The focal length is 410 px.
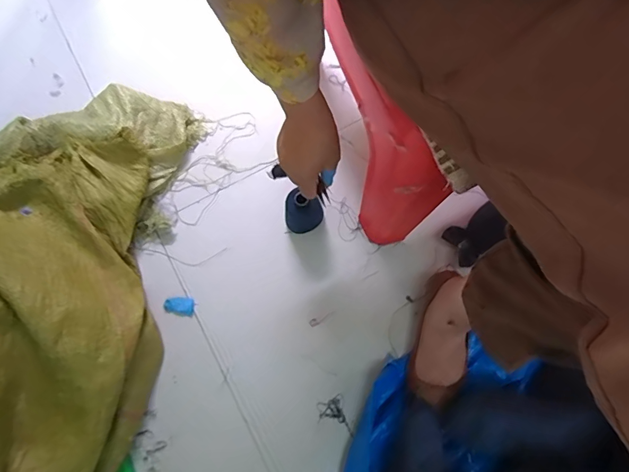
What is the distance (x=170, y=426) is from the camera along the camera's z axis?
67.5cm

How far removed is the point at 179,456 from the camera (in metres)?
0.669

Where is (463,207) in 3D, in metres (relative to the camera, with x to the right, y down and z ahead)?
(0.260, -0.050, 0.718)

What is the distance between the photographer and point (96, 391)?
59.4 cm

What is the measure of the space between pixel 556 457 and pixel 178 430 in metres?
0.569

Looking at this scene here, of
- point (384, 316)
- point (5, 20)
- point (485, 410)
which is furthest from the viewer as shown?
point (5, 20)

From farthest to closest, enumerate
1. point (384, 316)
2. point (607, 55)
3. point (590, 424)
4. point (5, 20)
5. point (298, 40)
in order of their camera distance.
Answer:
point (5, 20) → point (384, 316) → point (590, 424) → point (298, 40) → point (607, 55)

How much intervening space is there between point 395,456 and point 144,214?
57.2 centimetres

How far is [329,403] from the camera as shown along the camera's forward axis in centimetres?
68.2

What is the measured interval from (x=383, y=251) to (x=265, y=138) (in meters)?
0.303

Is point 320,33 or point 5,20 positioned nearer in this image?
point 320,33

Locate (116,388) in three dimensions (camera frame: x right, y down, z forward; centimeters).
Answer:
(-29.5, 22.7, 61.3)

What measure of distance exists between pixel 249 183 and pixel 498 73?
58.5cm

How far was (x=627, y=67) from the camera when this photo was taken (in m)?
0.181

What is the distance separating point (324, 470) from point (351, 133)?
58.3 cm

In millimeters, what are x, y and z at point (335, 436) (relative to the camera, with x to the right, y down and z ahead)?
(34, 326, 671)

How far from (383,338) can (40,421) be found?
20.76 inches

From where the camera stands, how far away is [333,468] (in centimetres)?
66.0

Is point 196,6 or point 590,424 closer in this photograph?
point 590,424

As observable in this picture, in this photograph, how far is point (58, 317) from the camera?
1.941 feet

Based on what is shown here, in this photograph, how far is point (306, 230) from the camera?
0.734 meters

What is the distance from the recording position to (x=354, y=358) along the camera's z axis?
70.1cm
